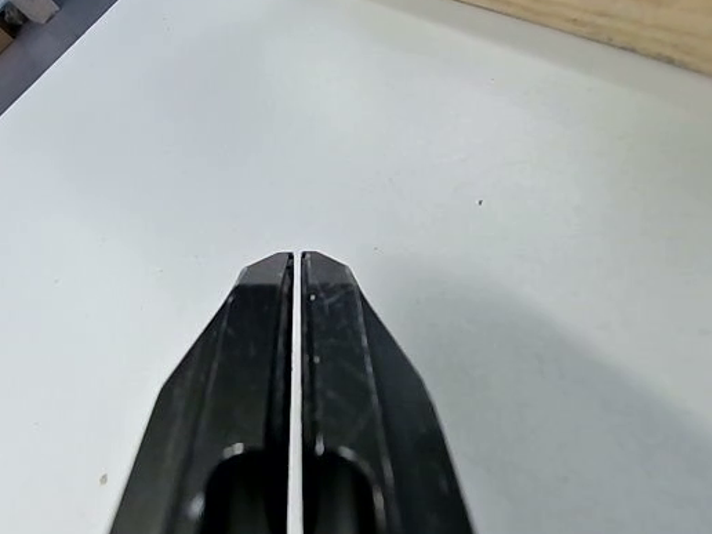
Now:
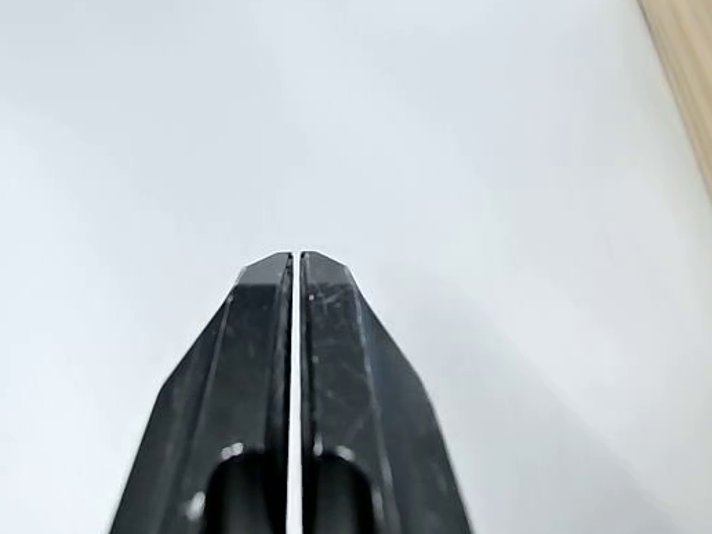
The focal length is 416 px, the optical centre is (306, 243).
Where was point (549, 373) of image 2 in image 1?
[432, 368]
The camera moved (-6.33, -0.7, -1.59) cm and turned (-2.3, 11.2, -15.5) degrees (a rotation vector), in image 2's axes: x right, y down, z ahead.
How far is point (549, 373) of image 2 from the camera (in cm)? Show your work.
Match in image 1: (432, 368)
Lens distortion: small
Corrected for the turn = (432, 368) rotated by (2.3, -11.2, 15.5) degrees = (313, 364)
Parallax in x = 313 - 549 = -236 px
Pixels from centre = 313 - 306 = 7 px
Depth = (focal length * move right - pixels from centre * move ahead) / parallax = (416 * (-6.33) - 7 * (-1.59)) / (-236) = (-2633.28 - (-11.13)) / (-236) = -2622.15 / (-236) = 11.1 cm
